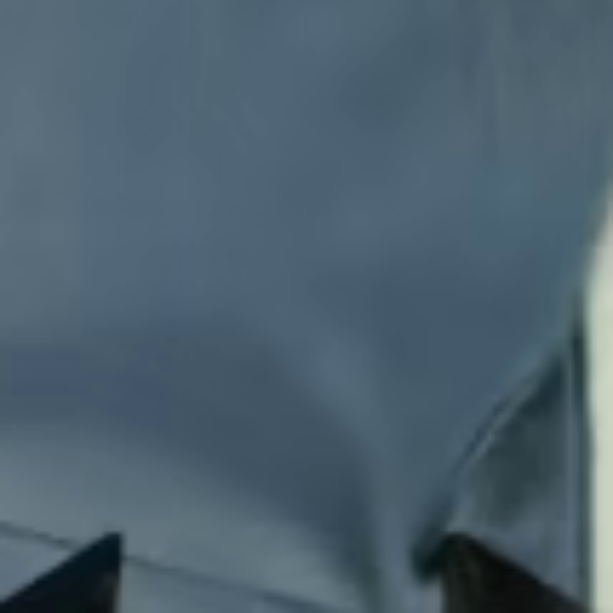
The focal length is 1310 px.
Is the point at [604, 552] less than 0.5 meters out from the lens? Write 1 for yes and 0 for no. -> 1
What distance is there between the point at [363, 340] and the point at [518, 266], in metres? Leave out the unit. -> 0.033
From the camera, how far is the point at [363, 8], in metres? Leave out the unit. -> 0.202
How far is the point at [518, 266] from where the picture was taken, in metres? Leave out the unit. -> 0.210
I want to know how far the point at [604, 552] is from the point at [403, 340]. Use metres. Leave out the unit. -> 0.050
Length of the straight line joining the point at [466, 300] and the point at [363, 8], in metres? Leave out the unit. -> 0.050
